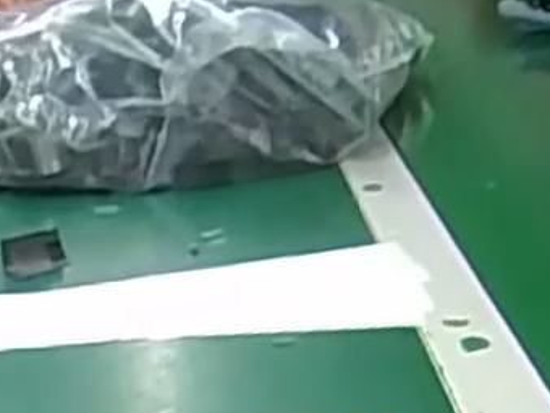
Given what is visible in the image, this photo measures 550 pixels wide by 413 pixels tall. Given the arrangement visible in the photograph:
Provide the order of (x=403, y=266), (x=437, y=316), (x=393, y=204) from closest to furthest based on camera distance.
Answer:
(x=437, y=316) < (x=403, y=266) < (x=393, y=204)

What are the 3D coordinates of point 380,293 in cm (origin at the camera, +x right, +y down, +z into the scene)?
(5.4, 4.5, 62.8)

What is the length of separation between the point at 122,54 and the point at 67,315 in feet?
0.786

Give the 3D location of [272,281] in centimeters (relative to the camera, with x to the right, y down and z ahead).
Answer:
(-0.1, 3.9, 65.1)

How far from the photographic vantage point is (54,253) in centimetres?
66.0

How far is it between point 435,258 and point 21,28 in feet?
1.064

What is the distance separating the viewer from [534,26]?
1.208m

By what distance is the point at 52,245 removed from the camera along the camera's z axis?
26.01 inches

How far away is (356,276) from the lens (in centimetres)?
64.9

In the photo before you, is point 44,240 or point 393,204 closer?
point 44,240

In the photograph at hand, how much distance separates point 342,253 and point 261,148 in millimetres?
168

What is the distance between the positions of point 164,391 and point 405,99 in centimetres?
52.3

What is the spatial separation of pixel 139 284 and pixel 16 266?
0.070 m

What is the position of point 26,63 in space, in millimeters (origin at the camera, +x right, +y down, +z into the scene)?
(-157, -90, 789)

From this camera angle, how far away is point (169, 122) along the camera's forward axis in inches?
30.48

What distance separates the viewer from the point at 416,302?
2.006 feet

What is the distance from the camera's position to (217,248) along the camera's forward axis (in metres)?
0.676

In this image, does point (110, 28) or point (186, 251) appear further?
point (110, 28)

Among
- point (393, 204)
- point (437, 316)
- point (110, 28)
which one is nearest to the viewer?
point (437, 316)

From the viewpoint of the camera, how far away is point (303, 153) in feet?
2.625

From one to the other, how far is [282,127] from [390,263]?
182 millimetres

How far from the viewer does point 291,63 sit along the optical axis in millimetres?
789
